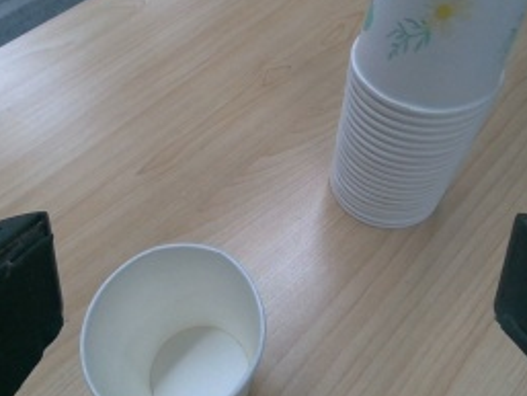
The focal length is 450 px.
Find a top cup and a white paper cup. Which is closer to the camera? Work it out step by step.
Top cup: pixel (435, 40), depth ≈ 17.3 cm
White paper cup: pixel (173, 331), depth ≈ 24.6 cm
Comparison: 17.3 < 24.6
Closer to the camera: top cup
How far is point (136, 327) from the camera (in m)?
0.211
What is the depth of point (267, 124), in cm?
33.0
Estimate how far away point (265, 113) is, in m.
0.335
